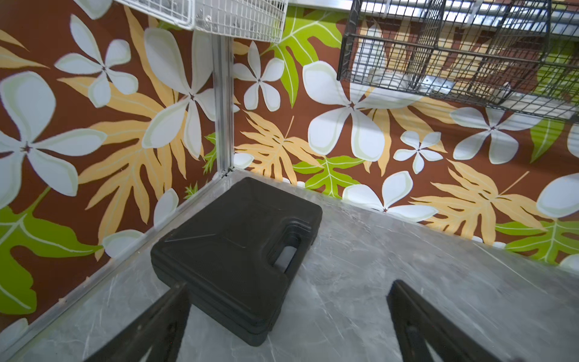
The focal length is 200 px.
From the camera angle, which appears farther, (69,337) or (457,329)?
(69,337)

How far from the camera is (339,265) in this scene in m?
0.370

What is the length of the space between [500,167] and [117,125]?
0.720 metres

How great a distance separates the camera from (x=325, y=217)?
0.470 m

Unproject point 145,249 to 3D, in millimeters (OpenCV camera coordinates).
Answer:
(-243, 113, 346)

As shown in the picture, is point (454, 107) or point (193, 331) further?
point (454, 107)

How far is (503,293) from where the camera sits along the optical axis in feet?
1.200

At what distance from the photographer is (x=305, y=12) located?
16.16 inches

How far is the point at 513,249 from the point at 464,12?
0.513 m

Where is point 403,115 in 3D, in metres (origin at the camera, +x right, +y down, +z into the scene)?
(0.250, -0.129, 0.438)

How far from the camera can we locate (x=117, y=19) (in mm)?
276

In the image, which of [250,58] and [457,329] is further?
[250,58]

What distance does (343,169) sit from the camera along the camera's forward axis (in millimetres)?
536

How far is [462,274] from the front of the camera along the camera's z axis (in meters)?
0.390

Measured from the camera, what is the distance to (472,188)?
18.09 inches

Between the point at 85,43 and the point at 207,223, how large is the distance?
0.868 feet

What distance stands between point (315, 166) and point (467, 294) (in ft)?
1.261

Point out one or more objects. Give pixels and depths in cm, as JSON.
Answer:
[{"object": "black case", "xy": [235, 244], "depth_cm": 29.6}]
